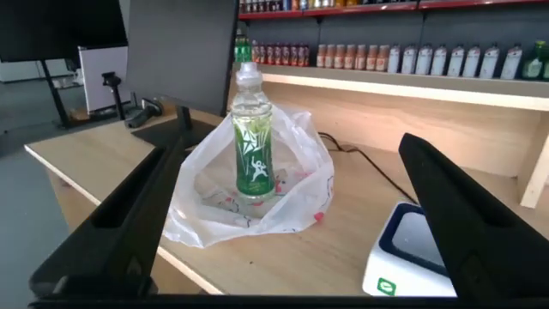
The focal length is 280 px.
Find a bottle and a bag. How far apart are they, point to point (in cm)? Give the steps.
Bottle: at (250, 111), depth ≈ 41.9 cm
Bag: at (210, 218), depth ≈ 41.3 cm
Offset in the image plane ≈ 16.8 cm
Depth offset = 41.9 − 41.3 = 0.6 cm
Total distance = √(offset in the image plane² + depth offset²) = √(16.8² + 0.6²) = 16.8 cm
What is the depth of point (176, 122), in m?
0.861
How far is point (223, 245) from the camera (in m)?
0.403
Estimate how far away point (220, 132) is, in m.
0.552
